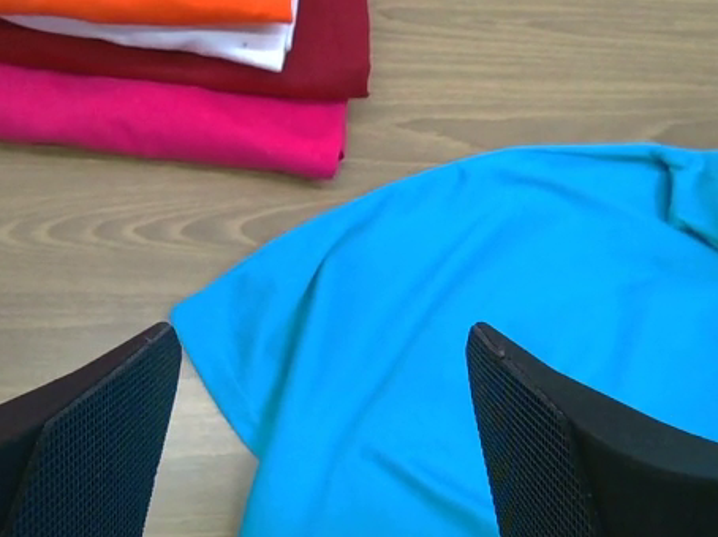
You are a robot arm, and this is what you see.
Give the depth of the point at <581, 292> relative to the camera. Give it in cm. -> 39.6 cm
Along the viewing direction, how far away is the point at <185, 35> in cm? -> 34.3 cm
How far is the point at <615, 431> from where the picture was taken in cm? -> 8.4 cm
